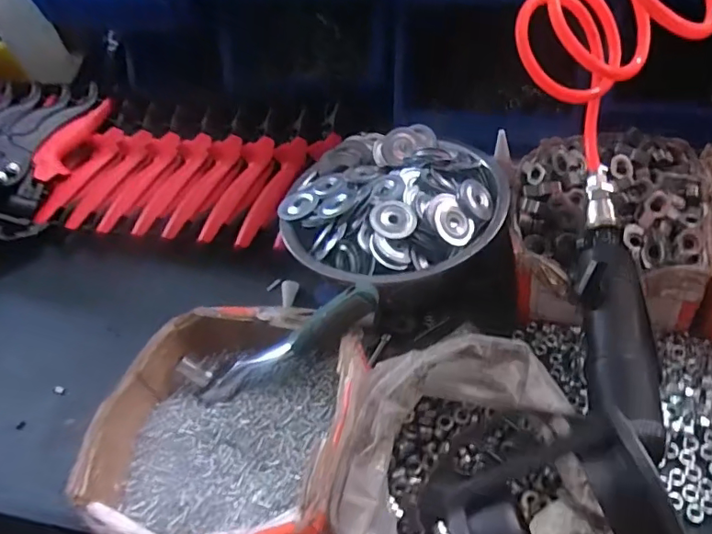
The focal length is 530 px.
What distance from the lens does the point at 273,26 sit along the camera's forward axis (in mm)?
681

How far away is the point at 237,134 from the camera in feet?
1.971

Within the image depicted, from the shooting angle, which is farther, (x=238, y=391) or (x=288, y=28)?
(x=288, y=28)

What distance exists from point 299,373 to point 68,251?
36.2cm

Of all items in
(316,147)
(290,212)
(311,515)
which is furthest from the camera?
(316,147)

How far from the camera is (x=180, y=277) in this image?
0.563 meters

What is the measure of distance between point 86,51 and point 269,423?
2.219 feet

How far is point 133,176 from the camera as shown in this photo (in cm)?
62.3

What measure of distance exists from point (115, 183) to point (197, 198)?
0.374 ft

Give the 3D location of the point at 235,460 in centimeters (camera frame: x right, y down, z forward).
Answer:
(-7.8, 12.8, 36.4)

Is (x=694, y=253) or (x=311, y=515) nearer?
(x=311, y=515)

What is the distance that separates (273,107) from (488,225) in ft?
1.021

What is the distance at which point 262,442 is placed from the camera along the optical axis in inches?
14.49

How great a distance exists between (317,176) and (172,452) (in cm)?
25.0

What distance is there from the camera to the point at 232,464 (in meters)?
0.361

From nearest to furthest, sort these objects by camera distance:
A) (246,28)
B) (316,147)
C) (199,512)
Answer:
(199,512), (316,147), (246,28)

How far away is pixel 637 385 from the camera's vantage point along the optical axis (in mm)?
293

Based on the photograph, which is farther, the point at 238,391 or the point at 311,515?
the point at 238,391

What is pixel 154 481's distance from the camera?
13.74 inches

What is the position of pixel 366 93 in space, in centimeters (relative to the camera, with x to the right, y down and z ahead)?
(1.3, -18.8, 58.5)

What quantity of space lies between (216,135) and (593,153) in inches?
15.90

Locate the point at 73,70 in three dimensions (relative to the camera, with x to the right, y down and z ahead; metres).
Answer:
(-0.388, -0.273, 0.808)

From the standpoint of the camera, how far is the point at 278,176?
1.852ft
